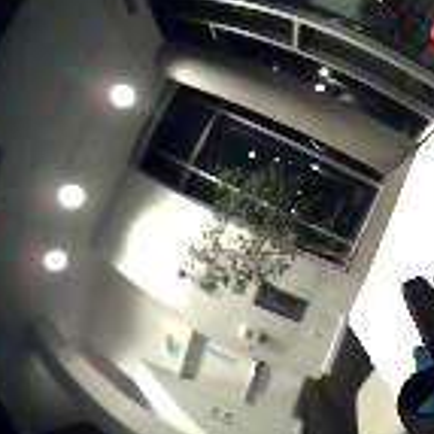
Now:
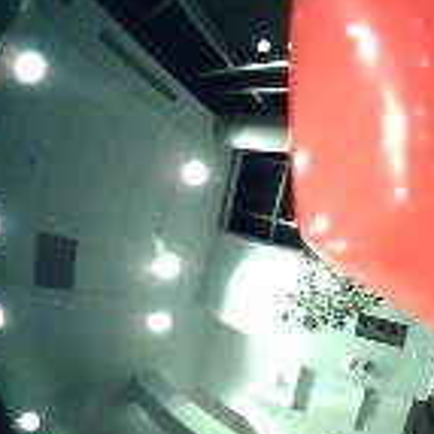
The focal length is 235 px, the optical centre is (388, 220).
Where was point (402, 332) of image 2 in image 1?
[301, 306]
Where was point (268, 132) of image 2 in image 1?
[212, 71]
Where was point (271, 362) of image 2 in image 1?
[162, 323]
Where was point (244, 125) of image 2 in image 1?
[190, 58]
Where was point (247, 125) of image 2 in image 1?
[194, 59]
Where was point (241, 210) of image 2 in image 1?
[157, 150]
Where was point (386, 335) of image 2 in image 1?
[285, 307]
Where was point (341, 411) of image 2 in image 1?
[231, 383]
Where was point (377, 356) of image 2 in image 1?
[273, 329]
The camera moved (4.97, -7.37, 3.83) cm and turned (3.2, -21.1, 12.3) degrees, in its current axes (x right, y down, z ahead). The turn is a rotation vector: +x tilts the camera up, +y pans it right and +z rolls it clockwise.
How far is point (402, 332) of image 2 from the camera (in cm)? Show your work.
In image 1: (301, 306)
Lens distortion: too large to triangulate
Depth ≈ 287.8 cm
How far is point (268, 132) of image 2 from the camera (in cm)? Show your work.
In image 1: (212, 71)
Lens distortion: too large to triangulate
Depth ≈ 254.8 cm
